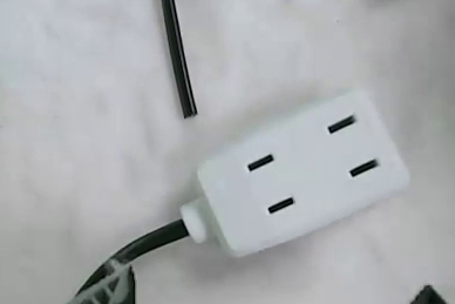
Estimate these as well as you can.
> Confirm or deny: the white outlet socket is wider than 1.2cm. Return a boolean.
true
> So how long's the white outlet socket, in cm? A rough figure will do. Leave out the unit.
6
> Please tell me the depth of the white outlet socket as seen from the camera. Give it in cm. A rough figure will do. Leave out the unit.
13
